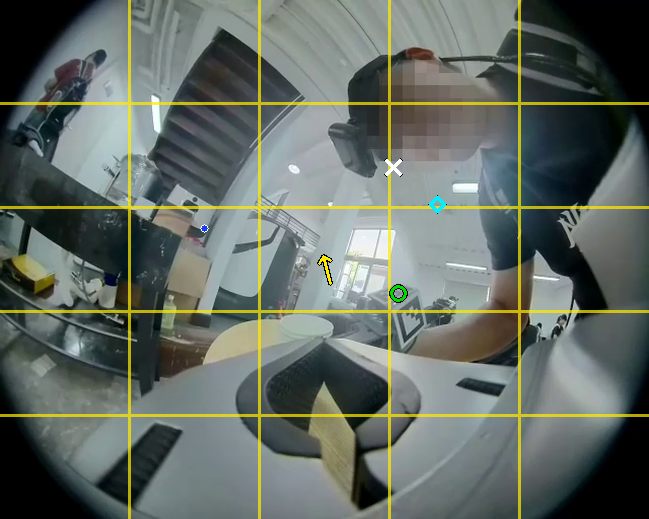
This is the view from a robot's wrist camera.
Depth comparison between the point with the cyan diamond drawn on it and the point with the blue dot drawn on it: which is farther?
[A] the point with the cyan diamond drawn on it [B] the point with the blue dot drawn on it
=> [A] the point with the cyan diamond drawn on it
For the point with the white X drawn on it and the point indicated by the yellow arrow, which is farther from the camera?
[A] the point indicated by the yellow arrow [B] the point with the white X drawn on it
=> [B] the point with the white X drawn on it
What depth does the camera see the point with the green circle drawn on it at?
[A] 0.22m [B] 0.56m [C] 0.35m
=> [A] 0.22m
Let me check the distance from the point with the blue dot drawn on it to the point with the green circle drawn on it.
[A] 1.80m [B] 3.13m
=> [A] 1.80m
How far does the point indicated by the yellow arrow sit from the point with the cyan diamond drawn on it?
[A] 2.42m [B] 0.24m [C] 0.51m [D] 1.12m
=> [A] 2.42m
